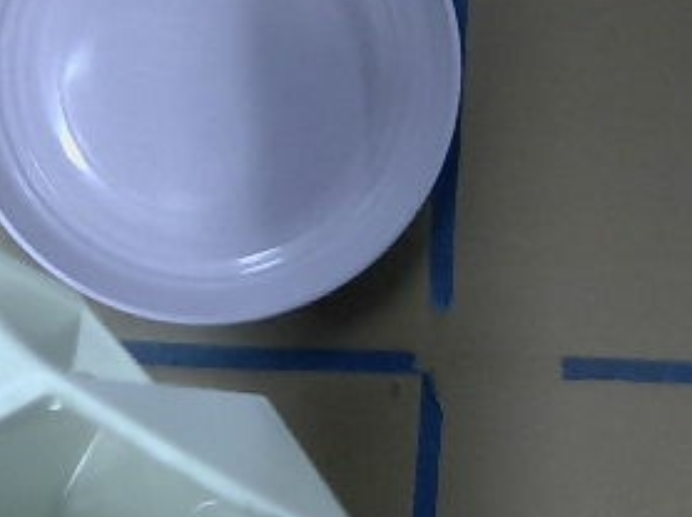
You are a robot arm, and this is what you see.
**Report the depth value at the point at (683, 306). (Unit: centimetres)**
51.0 centimetres

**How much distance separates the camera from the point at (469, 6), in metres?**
0.476 metres

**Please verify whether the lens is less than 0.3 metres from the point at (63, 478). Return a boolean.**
True

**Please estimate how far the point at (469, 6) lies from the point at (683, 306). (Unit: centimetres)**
16.1 centimetres

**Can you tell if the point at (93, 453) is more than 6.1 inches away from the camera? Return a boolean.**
True

